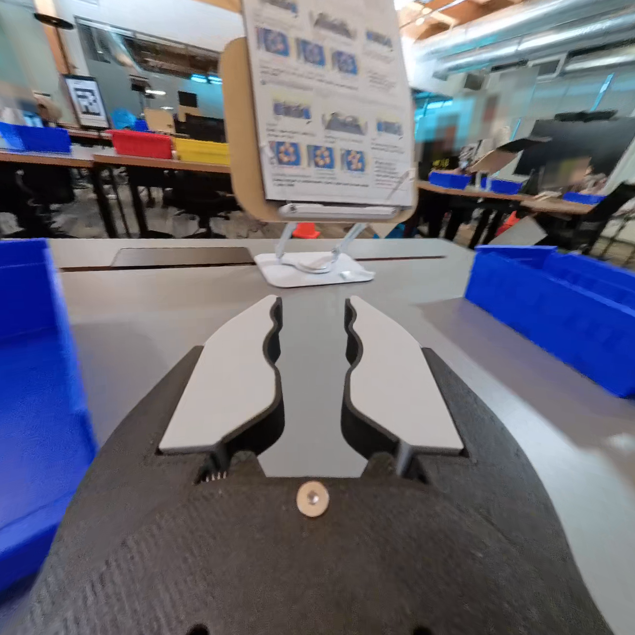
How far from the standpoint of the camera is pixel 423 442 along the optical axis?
64 mm

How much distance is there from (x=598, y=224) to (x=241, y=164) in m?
3.88

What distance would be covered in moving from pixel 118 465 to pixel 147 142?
72.89 inches

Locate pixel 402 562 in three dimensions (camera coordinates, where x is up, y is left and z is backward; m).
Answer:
(-0.039, -0.014, -0.042)

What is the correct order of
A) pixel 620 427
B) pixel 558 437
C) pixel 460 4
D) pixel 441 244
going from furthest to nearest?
pixel 460 4 > pixel 441 244 > pixel 620 427 > pixel 558 437

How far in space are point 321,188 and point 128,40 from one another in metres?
7.61

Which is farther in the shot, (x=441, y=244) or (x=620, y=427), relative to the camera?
(x=441, y=244)

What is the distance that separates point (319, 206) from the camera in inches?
16.06

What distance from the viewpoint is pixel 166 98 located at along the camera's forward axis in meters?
4.58

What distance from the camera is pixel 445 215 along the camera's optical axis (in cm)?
317.3

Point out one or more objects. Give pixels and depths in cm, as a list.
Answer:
- white stand [314,268]: 54.4 cm
- bare grey table [137,343]: 31.4 cm

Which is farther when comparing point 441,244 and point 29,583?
point 441,244

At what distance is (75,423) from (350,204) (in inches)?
17.21

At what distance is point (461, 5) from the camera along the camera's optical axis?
4.61 meters

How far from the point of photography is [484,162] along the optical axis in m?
2.33

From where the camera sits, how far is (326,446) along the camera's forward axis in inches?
9.16

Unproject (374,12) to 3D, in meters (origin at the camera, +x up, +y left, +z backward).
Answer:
(0.512, -0.096, -0.447)

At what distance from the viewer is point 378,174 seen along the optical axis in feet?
1.50
